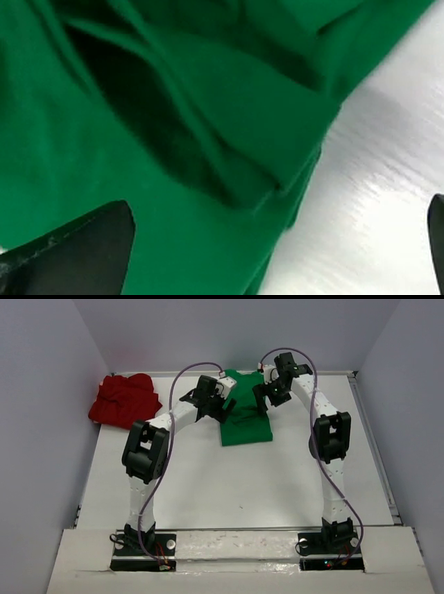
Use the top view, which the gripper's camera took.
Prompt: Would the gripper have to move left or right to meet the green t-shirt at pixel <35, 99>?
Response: From what I can see, left.

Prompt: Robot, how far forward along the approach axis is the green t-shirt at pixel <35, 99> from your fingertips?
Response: About 6.0 cm along the axis.

